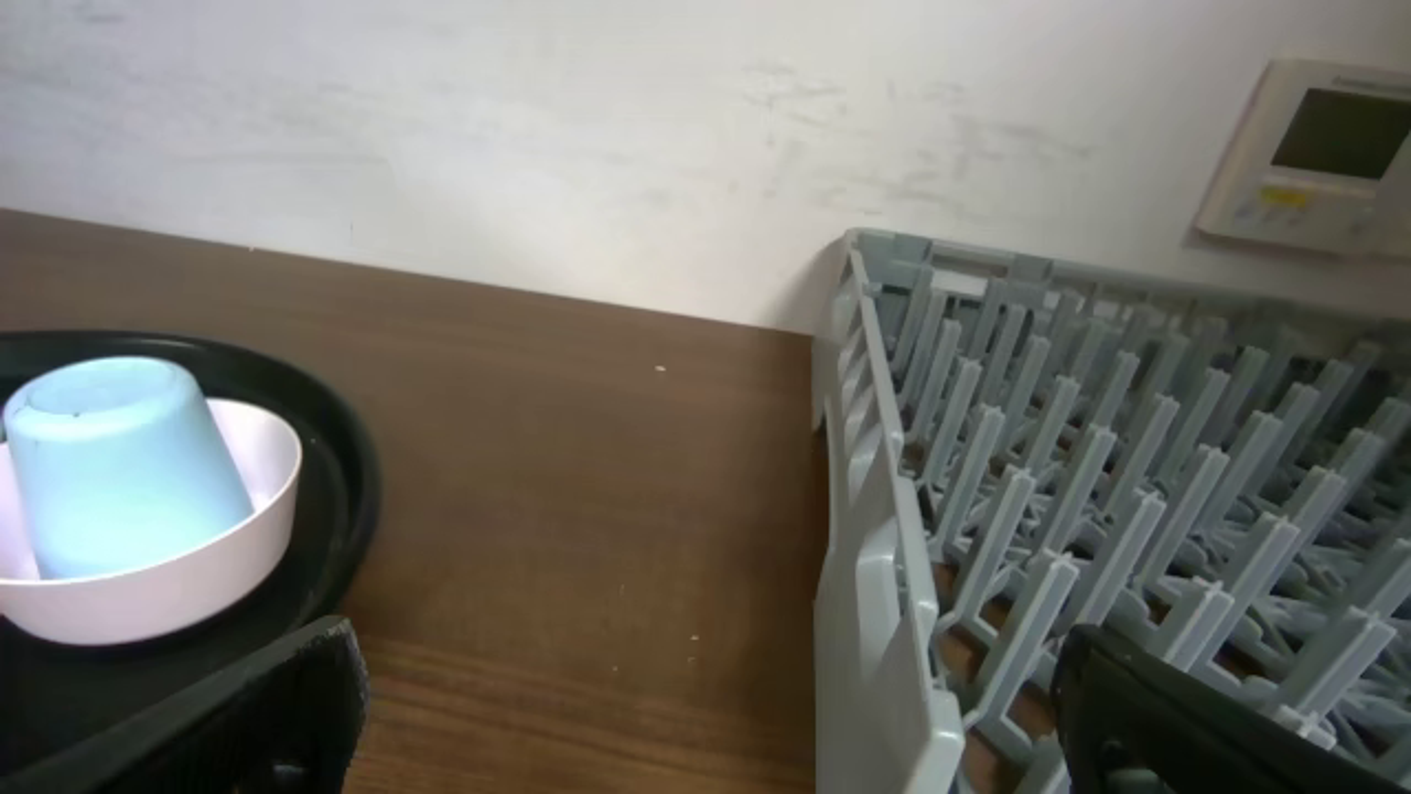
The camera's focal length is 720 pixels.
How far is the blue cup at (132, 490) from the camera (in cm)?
27.2
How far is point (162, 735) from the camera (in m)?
0.062
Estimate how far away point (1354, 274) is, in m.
0.549
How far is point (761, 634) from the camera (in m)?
0.325
